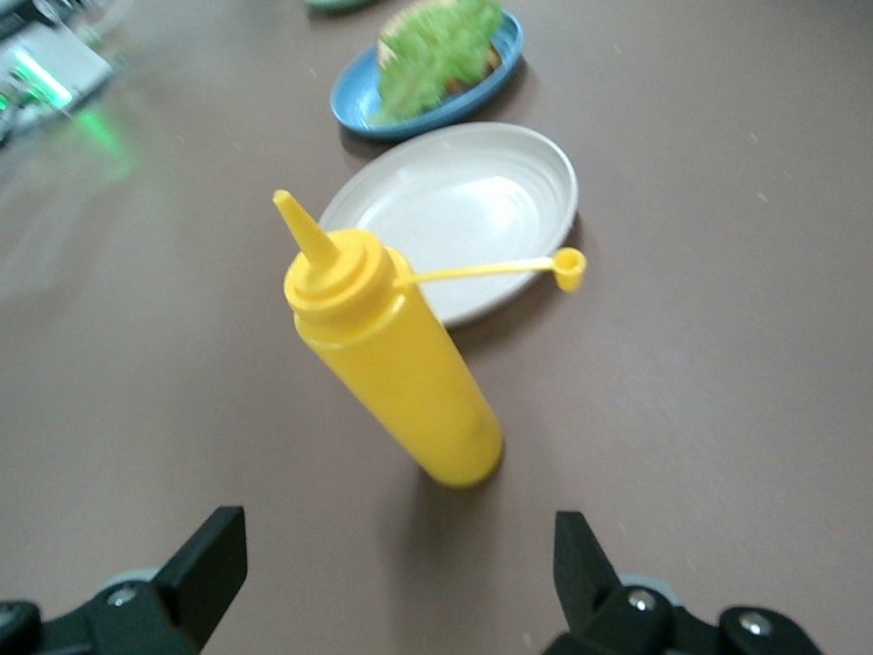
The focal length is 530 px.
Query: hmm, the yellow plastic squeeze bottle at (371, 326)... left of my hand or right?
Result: Easy: left.
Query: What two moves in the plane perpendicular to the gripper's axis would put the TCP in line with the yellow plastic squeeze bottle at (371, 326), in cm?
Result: It's 1.2cm to the left and 5.9cm up.
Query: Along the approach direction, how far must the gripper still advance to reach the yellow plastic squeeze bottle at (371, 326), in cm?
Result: It's 1.8cm.
